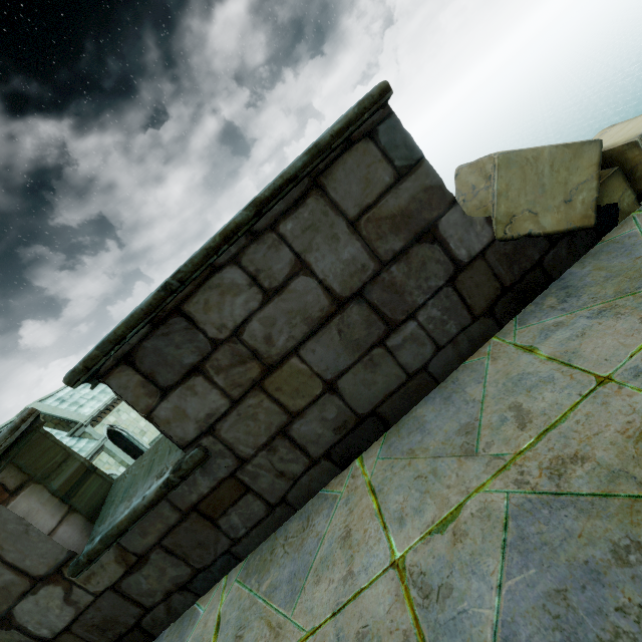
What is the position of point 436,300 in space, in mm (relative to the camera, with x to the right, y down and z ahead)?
(732, -130, 2027)

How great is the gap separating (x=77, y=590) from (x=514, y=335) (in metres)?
3.21

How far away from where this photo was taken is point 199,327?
1857mm

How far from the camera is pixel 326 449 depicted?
2.12 metres

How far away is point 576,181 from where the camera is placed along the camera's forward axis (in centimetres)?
195

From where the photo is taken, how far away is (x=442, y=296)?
203 centimetres

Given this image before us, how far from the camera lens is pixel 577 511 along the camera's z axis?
1.12m

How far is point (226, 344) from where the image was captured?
1.89 metres

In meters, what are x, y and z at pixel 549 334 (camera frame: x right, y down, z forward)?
(1.28, 0.08, 1.81)

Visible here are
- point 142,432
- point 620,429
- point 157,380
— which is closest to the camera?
point 620,429

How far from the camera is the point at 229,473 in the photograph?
6.73 feet

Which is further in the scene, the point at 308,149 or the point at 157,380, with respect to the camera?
the point at 157,380

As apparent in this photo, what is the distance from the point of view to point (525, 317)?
2053 millimetres

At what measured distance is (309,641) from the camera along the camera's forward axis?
1432mm

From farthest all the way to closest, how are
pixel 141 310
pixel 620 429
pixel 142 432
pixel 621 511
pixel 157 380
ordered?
pixel 142 432 → pixel 157 380 → pixel 141 310 → pixel 620 429 → pixel 621 511

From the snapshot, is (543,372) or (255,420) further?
(255,420)

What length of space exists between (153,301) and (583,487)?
2081 mm

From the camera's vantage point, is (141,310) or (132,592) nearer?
(141,310)

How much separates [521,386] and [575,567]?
0.83 metres

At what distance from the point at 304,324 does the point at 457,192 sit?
60.3 inches

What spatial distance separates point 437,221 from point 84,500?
3037 mm

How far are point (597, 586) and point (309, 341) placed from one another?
4.94ft

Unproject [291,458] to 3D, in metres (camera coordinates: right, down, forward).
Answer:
(-0.19, 0.90, 2.09)
